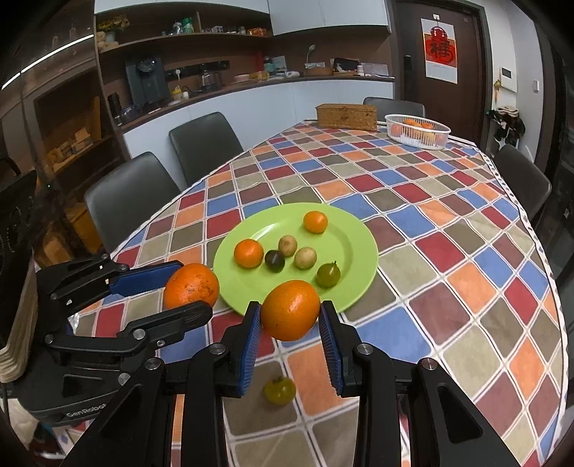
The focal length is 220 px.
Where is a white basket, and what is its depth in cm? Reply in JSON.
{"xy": [423, 138], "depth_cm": 58.8}
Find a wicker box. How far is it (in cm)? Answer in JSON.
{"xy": [332, 115], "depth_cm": 78.9}
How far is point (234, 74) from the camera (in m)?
1.472
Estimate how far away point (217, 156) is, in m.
1.032
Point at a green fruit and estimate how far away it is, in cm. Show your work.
Pixel: (329, 273)
Endpoints: (325, 263), (331, 287)
Size in pixels = √((331 - 325)² + (287 - 263)²) = 25 px
True size ≈ 2.7 cm
Depth = focal length · true size / size in pixels = 220 · 2.7 / 25 = 23.8 cm
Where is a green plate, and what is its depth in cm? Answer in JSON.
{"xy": [347, 242], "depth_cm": 29.9}
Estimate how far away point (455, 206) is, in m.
0.350
